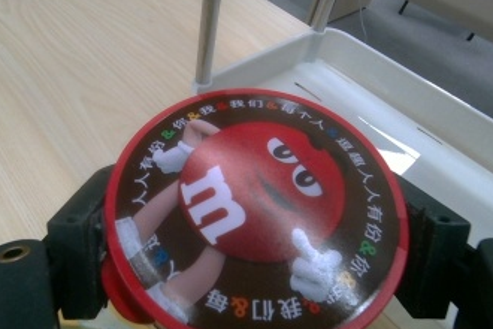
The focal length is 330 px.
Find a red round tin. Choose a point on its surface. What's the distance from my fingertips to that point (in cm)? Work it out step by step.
Where the fingertips would meet: pixel (237, 178), depth ≈ 11.2 cm
Red round tin: pixel (254, 211), depth ≈ 7.3 cm
Forward = object depth - fingertip depth = 7.3 - 11.2 = -3.9 cm
Right of the fingertips ≈ 0.1 cm
Down from the fingertips ≈ 0.5 cm
Distance = √(forward² + right² + down²) = √((-3.9)² + 0.1² + 0.5²) = 3.9 cm
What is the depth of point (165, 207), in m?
0.073
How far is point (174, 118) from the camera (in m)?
0.087
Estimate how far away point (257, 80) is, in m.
0.320
